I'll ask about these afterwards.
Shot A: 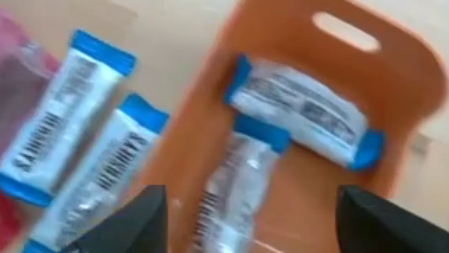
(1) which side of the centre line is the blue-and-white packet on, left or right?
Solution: Left
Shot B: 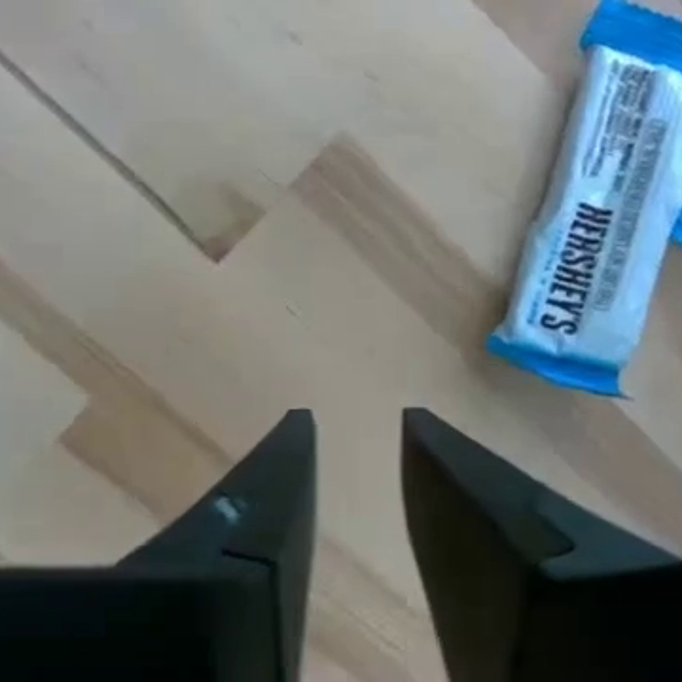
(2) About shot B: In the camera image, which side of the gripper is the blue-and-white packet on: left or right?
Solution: Right
